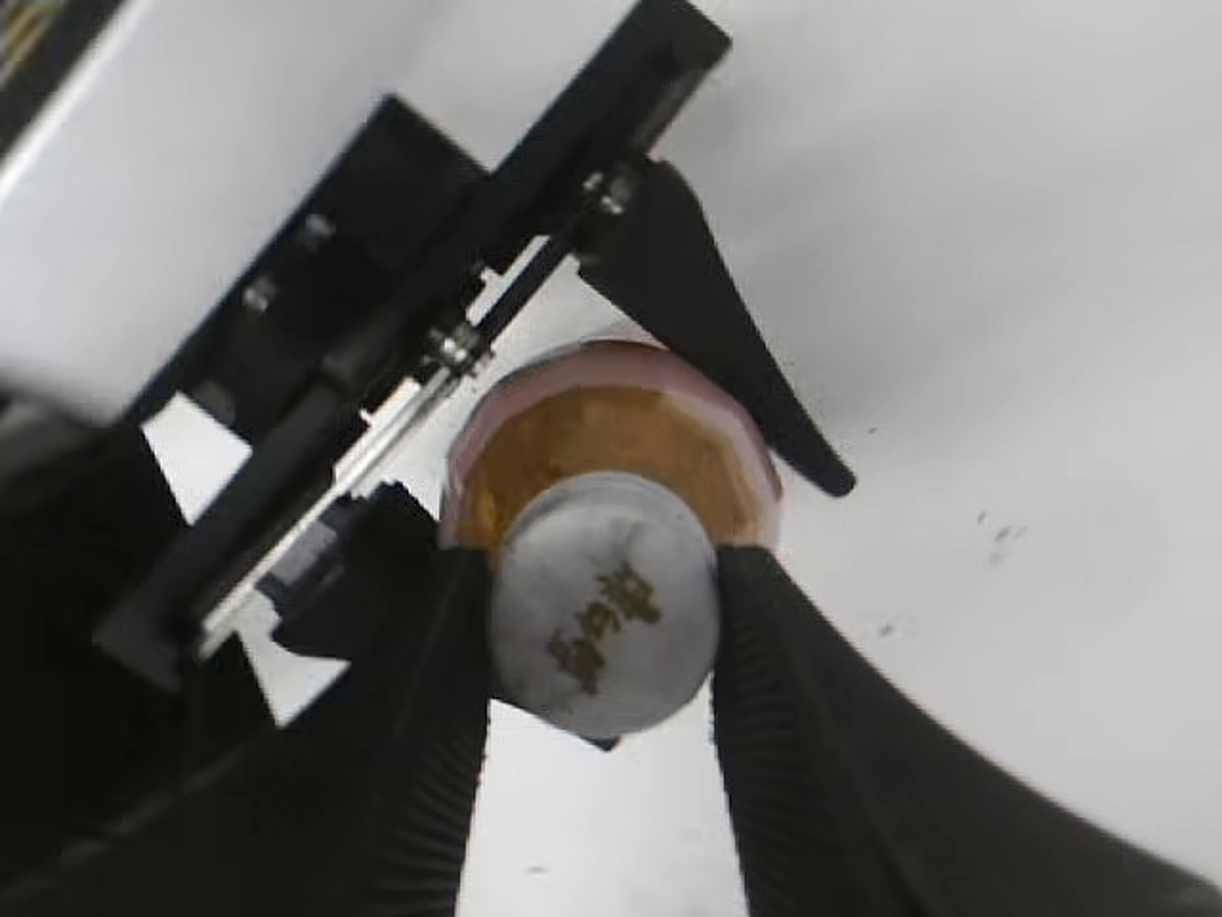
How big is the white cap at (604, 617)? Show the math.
Physical size ≈ 3.1 cm
Edge pixels: (604, 470), (604, 738)
Apparent size = 738 − 470 = 268 px
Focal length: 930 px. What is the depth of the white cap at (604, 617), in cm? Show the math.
Distance from the camera = focal length × physical size ÷ apparent size = 930 × 3.1 ÷ 268 = 10.8 cm
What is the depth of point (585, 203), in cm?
15.7
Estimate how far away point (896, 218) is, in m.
0.32
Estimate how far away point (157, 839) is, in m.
0.06
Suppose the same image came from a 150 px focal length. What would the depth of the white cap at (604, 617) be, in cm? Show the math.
Distance from the camera = focal length × physical size ÷ apparent size = 150 × 3.1 ÷ 268 = 1.7 cm
